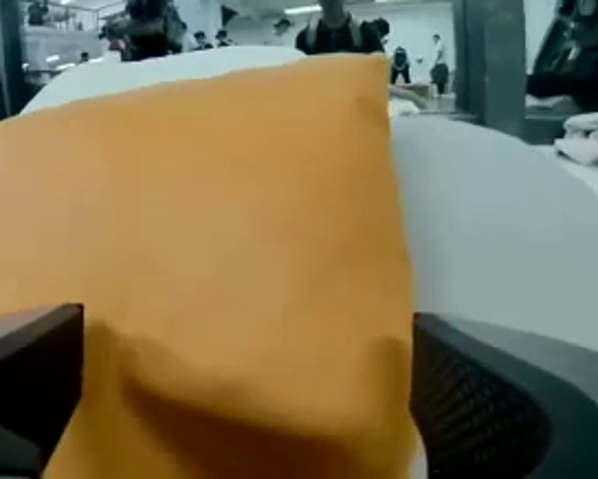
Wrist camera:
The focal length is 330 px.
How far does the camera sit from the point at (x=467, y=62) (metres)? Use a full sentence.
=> The point at (x=467, y=62) appears at a camera distance of 0.599 m.
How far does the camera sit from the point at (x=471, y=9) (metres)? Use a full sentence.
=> The point at (x=471, y=9) appears at a camera distance of 0.508 m.
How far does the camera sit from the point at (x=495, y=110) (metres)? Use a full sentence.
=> The point at (x=495, y=110) appears at a camera distance of 0.517 m.
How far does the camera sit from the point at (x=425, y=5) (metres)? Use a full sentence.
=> The point at (x=425, y=5) appears at a camera distance of 4.259 m.
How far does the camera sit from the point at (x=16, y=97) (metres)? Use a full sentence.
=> The point at (x=16, y=97) appears at a camera distance of 0.985 m.
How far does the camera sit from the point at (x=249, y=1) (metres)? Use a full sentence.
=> The point at (x=249, y=1) appears at a camera distance of 4.532 m.
